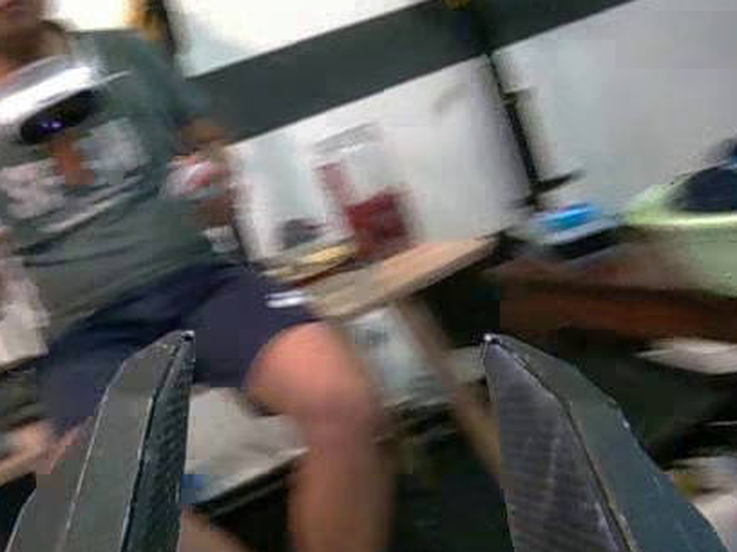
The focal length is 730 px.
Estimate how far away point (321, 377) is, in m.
0.880
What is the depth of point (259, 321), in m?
0.955
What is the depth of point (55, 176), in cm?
103.6
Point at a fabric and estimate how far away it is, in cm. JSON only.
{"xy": [234, 308], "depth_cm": 98.4}
